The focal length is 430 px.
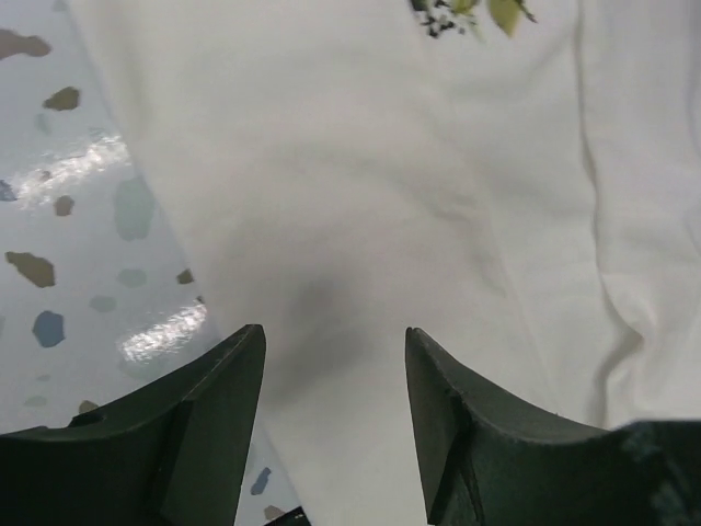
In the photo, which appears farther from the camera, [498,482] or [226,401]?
[226,401]

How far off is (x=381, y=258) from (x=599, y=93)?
0.128 meters

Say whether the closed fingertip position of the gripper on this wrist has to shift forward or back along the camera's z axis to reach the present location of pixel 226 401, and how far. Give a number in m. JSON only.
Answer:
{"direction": "back", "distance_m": 0.045}

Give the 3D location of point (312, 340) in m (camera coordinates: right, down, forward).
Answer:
(-0.021, 0.034, 0.197)

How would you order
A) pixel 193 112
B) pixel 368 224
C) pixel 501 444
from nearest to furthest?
pixel 501 444 → pixel 193 112 → pixel 368 224

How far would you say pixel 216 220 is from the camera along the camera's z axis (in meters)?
0.177

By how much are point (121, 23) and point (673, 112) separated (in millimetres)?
248

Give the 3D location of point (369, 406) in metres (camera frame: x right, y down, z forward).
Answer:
(0.006, 0.068, 0.209)

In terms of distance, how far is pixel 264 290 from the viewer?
0.188 metres

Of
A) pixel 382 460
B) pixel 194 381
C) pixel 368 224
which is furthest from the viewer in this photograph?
pixel 382 460

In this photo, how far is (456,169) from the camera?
0.192m

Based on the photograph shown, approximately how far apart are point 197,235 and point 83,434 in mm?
127

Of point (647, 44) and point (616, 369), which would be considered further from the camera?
point (616, 369)

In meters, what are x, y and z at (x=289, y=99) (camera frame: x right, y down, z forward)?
(-0.027, -0.068, 0.172)

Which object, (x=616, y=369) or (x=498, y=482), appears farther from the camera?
(x=616, y=369)

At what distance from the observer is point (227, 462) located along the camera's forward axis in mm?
106

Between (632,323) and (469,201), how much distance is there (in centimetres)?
11.9

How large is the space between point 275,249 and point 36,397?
0.119 meters

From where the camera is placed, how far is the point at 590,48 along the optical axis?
0.630 ft

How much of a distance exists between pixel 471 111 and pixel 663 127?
0.335 ft

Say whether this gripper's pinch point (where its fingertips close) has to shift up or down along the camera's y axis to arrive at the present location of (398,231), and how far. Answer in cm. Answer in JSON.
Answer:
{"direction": "up", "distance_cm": 4.0}

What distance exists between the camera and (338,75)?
0.566 feet

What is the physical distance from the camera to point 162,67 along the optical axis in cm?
16.2

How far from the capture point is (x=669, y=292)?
0.229 meters

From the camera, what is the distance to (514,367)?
22.0cm

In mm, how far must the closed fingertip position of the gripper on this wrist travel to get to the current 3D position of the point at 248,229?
64

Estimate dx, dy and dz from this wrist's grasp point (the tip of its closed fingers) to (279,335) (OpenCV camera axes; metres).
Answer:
(-0.027, 0.007, 0.045)
